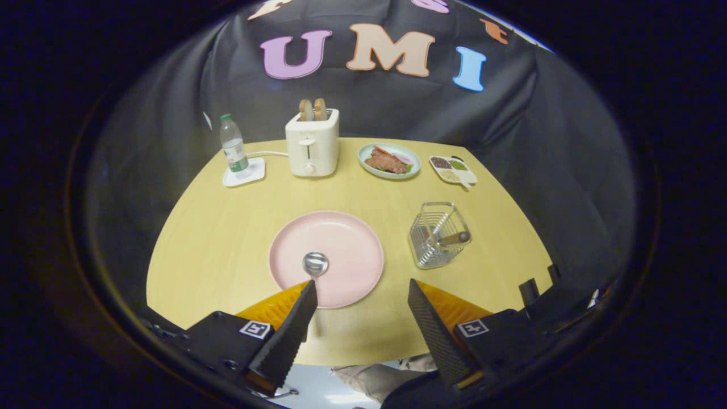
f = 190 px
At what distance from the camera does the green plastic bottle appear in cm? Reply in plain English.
Around 35.6 centimetres.

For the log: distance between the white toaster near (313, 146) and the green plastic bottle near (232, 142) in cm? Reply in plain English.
Approximately 23.3 centimetres.

